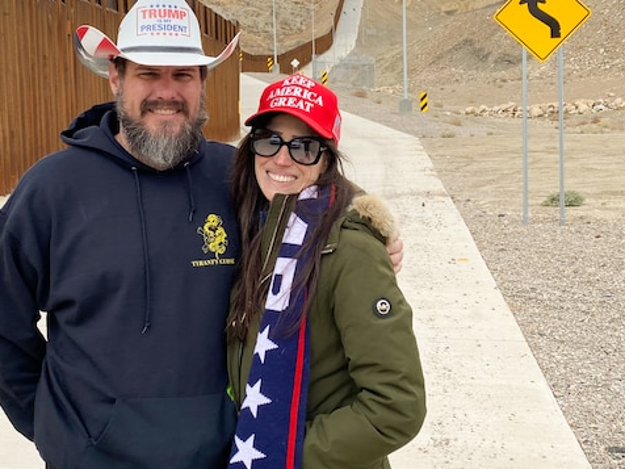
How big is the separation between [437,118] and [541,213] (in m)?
25.2

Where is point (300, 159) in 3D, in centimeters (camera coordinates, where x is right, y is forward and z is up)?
(-3, 207, 17)

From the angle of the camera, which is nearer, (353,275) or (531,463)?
(353,275)

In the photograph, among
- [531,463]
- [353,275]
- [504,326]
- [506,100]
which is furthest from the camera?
[506,100]

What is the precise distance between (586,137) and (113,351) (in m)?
27.6

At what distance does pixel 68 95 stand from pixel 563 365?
1374cm

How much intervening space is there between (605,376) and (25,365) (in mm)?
4234

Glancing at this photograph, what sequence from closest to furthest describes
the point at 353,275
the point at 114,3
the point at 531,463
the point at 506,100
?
the point at 353,275 → the point at 531,463 → the point at 114,3 → the point at 506,100

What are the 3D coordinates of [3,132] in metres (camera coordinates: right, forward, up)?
(-5.06, 14.49, 1.67)

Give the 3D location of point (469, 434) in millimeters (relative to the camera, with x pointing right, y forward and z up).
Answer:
(756, 4575, -966)

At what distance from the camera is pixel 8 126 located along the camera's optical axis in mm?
14671

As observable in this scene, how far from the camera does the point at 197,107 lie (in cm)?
222

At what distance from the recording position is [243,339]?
197cm

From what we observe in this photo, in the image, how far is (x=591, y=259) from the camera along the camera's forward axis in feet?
30.5

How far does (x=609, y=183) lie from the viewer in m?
16.9

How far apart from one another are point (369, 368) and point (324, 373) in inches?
5.2

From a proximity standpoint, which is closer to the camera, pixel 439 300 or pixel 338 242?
pixel 338 242

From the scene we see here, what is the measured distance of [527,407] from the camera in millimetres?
4912

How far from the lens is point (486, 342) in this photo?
616 cm

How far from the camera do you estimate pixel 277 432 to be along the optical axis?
6.12ft

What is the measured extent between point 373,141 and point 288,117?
24.2 m

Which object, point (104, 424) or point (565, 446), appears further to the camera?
point (565, 446)

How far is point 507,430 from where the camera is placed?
463 centimetres
